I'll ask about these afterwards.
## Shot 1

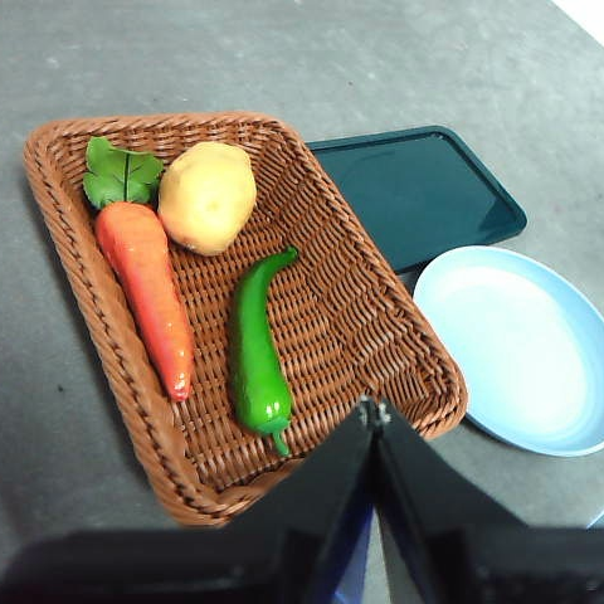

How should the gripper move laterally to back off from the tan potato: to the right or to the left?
right

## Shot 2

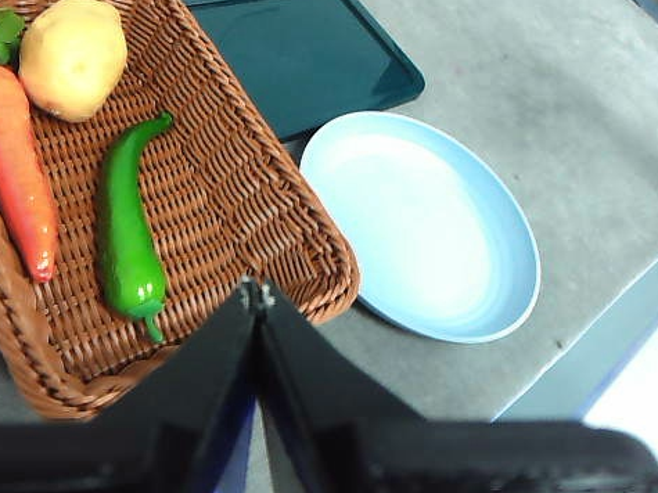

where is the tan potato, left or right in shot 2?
left

